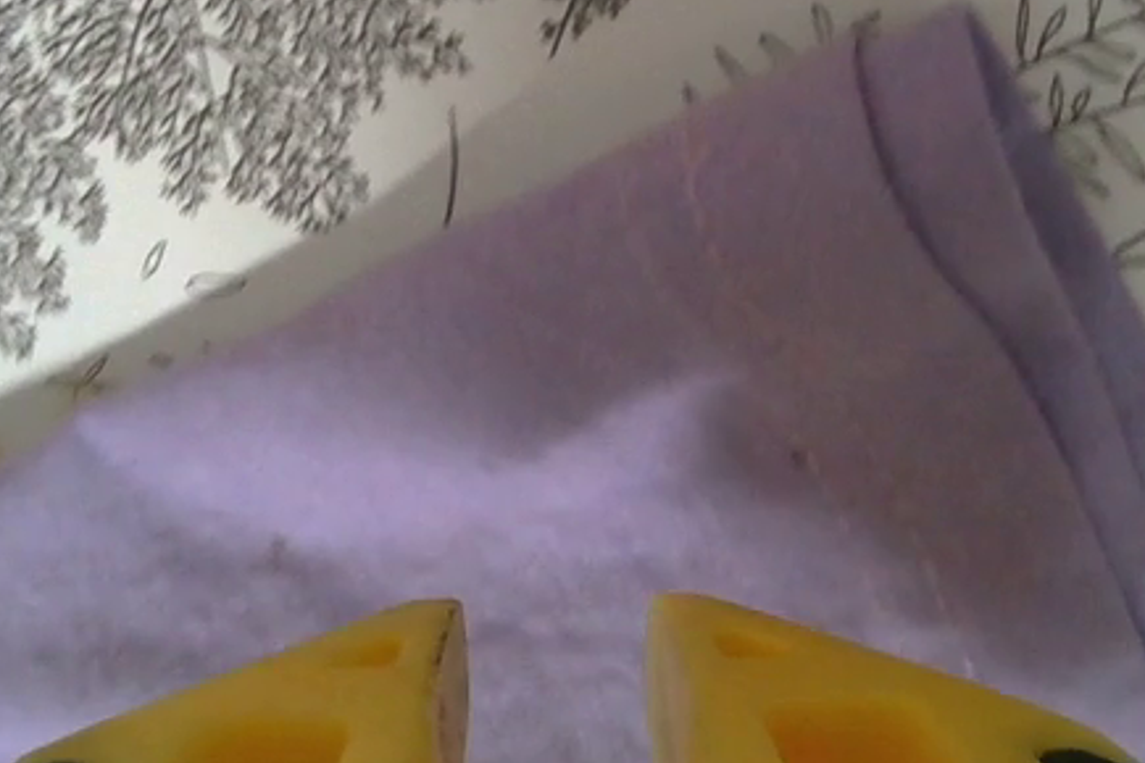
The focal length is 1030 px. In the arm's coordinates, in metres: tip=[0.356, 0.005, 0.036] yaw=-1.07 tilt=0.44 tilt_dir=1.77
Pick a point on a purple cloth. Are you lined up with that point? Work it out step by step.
Purple cloth: at (814, 364)
Where the gripper would land: (632, 526)
Error right in the picture ≈ 0.018 m
Error up in the picture ≈ 0.022 m
Picture right, in the arm's axes = (cos(yaw), sin(yaw)) = (cos(-1.07), sin(-1.07)) = (0.480, -0.877)
Picture up, in the arm's axes = (-sin(yaw), cos(yaw)) = (0.877, 0.480)
Move = error right * picture right + error up * picture up = 0.018 * (0.480, -0.877) + 0.022 * (0.877, 0.480) = (0.028, -0.005) m
Goal = tip + move = (0.356, 0.005) + (0.028, -0.005) = (0.384, 0.000) m
Length of the move = sqrt(0.028^2 + (-0.005)^2) = 0.028 m
Lined up (within 0.02 m)? 0.028 >= 0.02, so no
